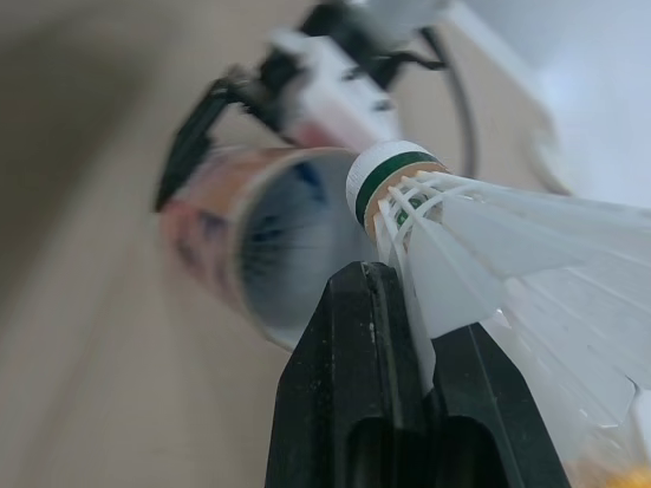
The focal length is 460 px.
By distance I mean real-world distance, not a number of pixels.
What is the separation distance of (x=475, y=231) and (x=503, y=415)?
3.2 centimetres

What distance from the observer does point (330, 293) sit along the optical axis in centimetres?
7.3

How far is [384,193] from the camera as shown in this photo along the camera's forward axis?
10.2 cm

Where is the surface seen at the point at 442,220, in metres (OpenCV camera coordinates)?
(0.022, -0.004, 0.085)

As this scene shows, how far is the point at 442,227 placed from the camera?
8.2 cm

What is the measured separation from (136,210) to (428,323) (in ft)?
0.733

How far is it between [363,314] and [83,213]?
21.3 cm

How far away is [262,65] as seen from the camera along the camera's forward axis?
233 mm

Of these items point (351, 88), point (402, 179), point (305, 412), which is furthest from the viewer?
point (351, 88)

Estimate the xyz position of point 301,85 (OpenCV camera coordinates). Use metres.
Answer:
(-0.010, -0.069, 0.200)

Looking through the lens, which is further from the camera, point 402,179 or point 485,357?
point 402,179

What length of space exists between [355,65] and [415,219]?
0.572 feet

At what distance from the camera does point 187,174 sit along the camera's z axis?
0.231 metres

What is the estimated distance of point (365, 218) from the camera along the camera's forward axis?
0.105 m

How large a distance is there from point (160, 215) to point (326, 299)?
0.685ft

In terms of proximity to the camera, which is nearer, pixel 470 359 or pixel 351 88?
pixel 470 359

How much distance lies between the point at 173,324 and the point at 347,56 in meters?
0.165

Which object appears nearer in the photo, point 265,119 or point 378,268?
point 378,268

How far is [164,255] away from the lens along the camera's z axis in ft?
0.837

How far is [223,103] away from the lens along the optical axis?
0.224m

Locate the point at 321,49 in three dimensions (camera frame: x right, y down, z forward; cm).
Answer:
(-0.2, -8.8, 20.5)

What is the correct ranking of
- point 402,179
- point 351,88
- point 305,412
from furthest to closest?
point 351,88, point 402,179, point 305,412

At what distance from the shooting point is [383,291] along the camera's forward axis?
0.240 ft
